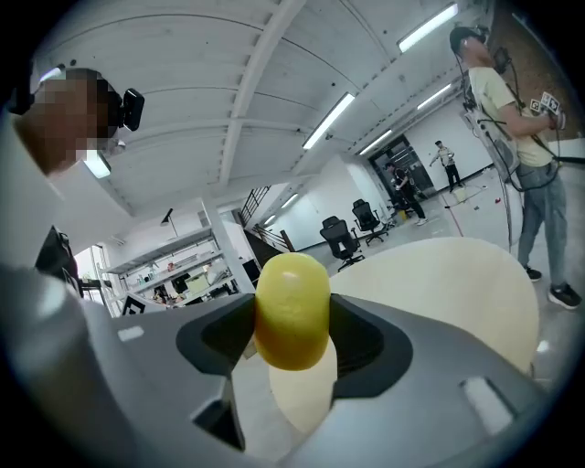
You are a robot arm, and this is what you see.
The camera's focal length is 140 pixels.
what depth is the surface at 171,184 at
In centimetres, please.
Roughly 197.3 centimetres.

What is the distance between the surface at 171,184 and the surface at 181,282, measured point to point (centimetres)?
Roughly 227.4 centimetres.

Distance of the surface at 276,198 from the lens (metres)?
Roughly 4.974 metres.

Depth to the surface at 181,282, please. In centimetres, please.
Roughly 267.1 centimetres.

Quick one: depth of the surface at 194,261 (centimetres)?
Roughly 179.1 centimetres.

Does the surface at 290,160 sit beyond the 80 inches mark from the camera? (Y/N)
Y.

